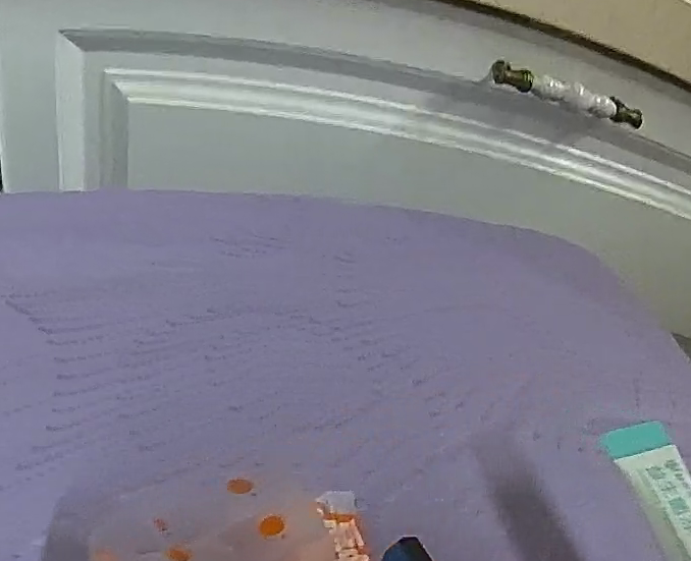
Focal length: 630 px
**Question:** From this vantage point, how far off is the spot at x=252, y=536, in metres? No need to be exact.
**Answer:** 0.15 metres.

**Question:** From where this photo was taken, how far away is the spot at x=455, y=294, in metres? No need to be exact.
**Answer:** 0.27 metres.

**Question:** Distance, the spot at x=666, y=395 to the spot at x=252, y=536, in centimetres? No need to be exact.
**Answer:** 20 centimetres.

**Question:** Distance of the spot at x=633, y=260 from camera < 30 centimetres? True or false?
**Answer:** False.

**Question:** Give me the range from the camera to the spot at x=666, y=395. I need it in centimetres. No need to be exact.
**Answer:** 25 centimetres.

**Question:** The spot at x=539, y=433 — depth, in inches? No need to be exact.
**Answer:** 8 inches.

